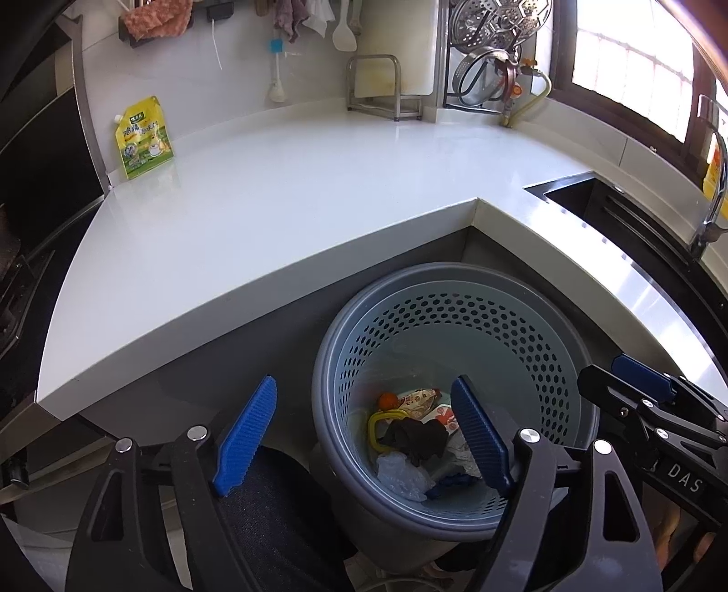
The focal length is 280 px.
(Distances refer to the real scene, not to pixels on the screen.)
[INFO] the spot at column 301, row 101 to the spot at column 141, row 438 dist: 78 centimeters
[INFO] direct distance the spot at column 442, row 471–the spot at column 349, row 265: 32 centimeters
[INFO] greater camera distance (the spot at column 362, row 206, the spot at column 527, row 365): The spot at column 527, row 365
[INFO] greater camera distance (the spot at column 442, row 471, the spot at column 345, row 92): The spot at column 345, row 92
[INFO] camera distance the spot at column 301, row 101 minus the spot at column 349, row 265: 35 centimeters
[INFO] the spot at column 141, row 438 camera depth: 20 centimeters
